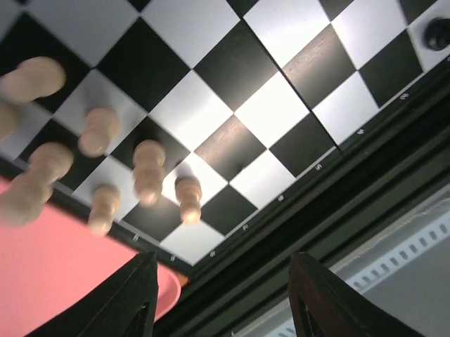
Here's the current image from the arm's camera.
I need the width of the small cream pawn near x=102, y=126. Measure in millimeters.
Answer:
around 12 mm
What's the camera's distance to the board (millimeters)?
Answer:
around 145 mm
For this image, determine the depth of the small cream pawn near x=102, y=126. Measure in millimeters.
Answer:
around 120 mm
